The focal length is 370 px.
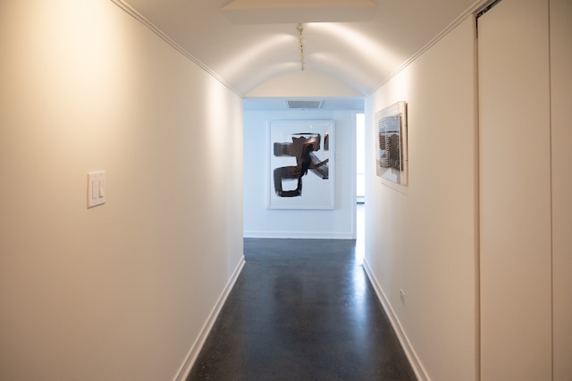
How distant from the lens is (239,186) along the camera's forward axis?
15.0 feet

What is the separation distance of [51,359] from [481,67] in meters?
1.93

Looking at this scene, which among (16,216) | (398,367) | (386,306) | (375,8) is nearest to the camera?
(16,216)

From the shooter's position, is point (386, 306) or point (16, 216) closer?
point (16, 216)

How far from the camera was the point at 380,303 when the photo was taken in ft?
11.9

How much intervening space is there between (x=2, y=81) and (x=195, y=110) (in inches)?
67.8

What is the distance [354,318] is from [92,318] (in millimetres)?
2481

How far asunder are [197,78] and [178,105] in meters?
0.48

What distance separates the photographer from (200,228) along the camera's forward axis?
283cm

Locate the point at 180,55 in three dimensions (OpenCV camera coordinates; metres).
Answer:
(-0.67, -0.85, 2.32)

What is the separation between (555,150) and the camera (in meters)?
1.13

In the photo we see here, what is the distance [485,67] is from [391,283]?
2.26 meters

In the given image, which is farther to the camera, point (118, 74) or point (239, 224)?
point (239, 224)

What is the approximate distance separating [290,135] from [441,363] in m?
4.84

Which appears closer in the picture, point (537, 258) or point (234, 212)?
point (537, 258)

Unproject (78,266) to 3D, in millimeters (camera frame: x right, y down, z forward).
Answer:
(-719, 265, 1267)

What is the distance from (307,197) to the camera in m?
6.46

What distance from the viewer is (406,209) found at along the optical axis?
2.79 meters

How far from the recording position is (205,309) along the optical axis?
9.75 ft

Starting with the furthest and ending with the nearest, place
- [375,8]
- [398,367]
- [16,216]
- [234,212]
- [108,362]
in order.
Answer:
[234,212] > [398,367] > [375,8] > [108,362] > [16,216]

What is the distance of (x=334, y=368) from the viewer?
254cm

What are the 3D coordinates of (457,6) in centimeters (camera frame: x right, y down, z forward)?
(76, -82, 163)

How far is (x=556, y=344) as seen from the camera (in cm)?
115
